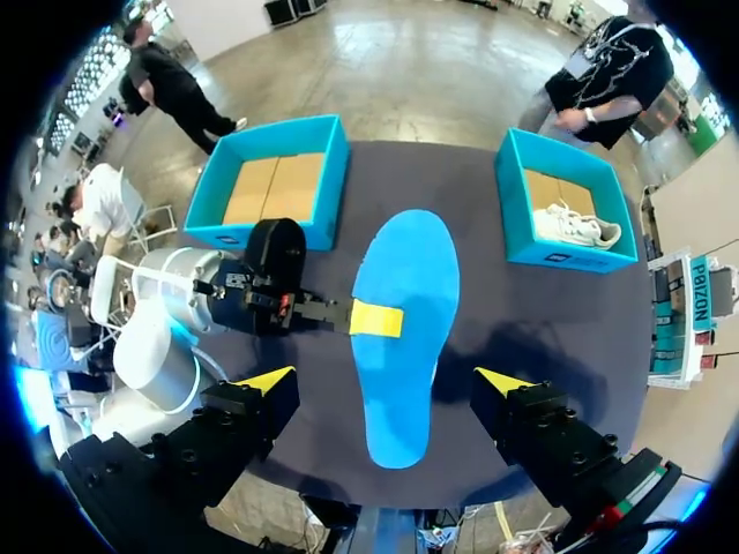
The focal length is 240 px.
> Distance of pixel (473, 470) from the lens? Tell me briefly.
It's 428 millimetres away.
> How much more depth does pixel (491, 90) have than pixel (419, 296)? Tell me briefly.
That's about 1435 millimetres.
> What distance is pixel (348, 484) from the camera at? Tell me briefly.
Maybe 439 millimetres.
